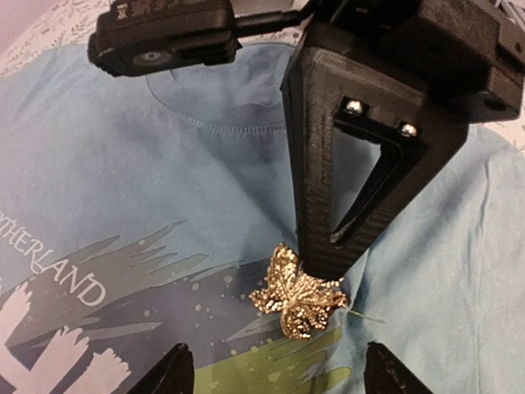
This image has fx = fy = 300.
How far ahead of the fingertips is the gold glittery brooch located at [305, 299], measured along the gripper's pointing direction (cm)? 2.5 centimetres.
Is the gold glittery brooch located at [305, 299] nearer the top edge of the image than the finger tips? Yes.
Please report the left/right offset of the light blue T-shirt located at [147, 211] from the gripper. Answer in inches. 2.8 inches to the left.
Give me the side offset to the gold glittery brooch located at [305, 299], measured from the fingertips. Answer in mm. 10 millimetres to the right.
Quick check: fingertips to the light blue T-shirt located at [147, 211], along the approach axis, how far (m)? 0.074 metres.
